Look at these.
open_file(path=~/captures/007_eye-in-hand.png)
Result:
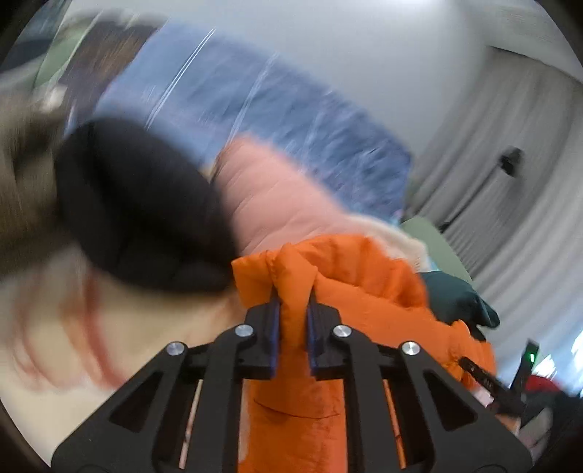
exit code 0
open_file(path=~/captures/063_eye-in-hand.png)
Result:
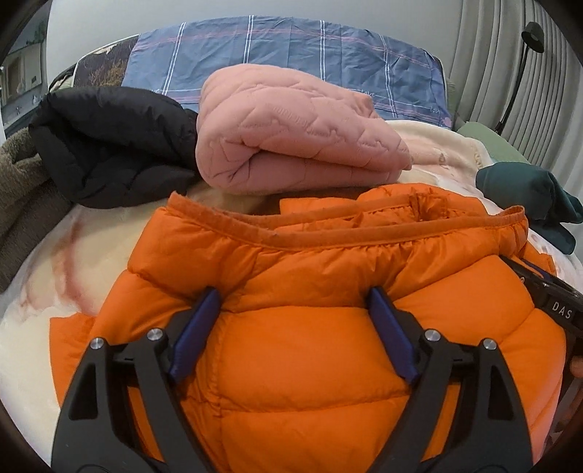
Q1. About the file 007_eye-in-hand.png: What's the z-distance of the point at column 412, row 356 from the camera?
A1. 61 mm

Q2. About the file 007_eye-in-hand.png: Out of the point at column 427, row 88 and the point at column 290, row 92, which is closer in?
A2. the point at column 290, row 92

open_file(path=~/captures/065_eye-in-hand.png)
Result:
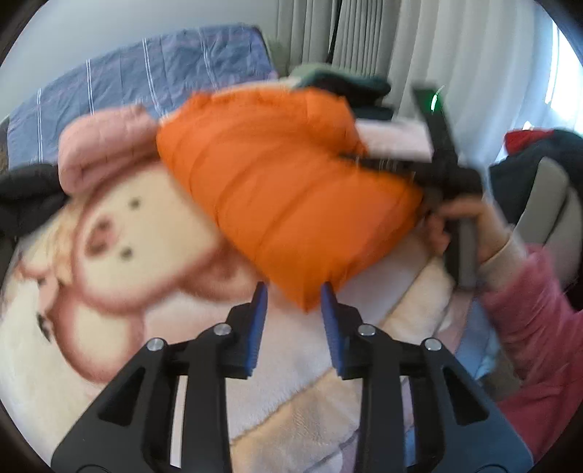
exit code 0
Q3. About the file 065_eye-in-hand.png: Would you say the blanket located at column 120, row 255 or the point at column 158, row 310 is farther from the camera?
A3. the blanket located at column 120, row 255

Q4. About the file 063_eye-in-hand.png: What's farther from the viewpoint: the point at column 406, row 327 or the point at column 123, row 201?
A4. the point at column 123, row 201

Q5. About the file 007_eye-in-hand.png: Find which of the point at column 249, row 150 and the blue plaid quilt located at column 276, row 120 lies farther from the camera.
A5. the blue plaid quilt located at column 276, row 120

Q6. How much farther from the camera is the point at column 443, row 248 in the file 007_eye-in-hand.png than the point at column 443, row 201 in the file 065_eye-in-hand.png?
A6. 821 mm

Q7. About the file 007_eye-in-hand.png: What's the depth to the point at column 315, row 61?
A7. 858 mm

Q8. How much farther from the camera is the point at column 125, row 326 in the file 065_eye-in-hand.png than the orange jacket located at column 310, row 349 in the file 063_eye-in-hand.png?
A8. 64 mm

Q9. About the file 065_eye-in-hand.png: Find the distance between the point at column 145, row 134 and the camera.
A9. 292 mm

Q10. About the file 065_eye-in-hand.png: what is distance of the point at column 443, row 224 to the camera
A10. 191 mm

